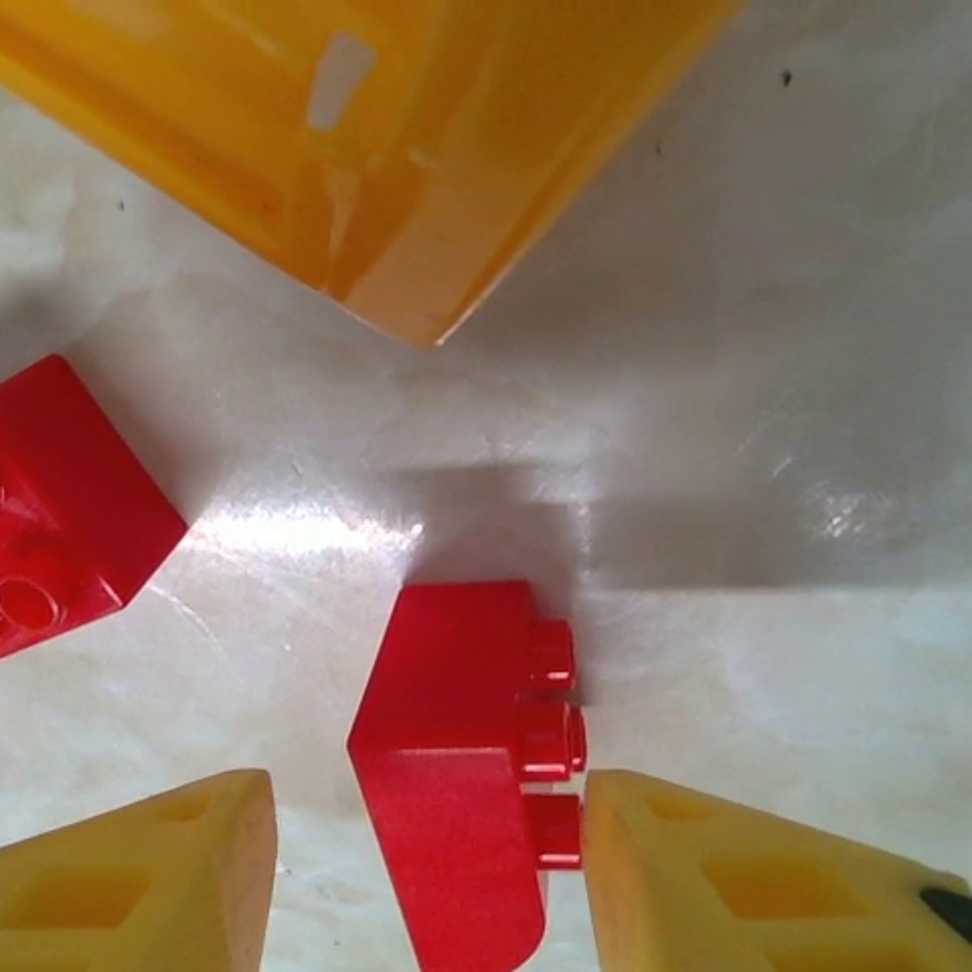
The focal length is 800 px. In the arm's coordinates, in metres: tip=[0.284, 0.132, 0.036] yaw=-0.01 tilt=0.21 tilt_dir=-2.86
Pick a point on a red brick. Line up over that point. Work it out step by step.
Red brick: pixel (458, 790)
Spot straight below the gripper: (433, 795)
Offset right in the picture ≈ 0.003 m
Offset up in the picture ≈ 0.002 m
Picture right, in the arm's axes = (cos(yaw), sin(yaw)) = (cos(-0.01), sin(-0.01)) = (1.000, -0.010)
Picture up, in the arm's axes = (-sin(yaw), cos(yaw)) = (0.010, 1.000)
Move = offset right × picture right + offset up × picture up = 0.003 × (1.000, -0.010) + 0.002 × (0.010, 1.000) = (0.003, 0.002) m
New position = tip + move = (0.284, 0.132) + (0.003, 0.002) = (0.287, 0.134) m
Length of the move = √(0.003² + 0.002²) = 0.004 m
Lined up already (within 0.02 m)? 0.004 < 0.02, so yes
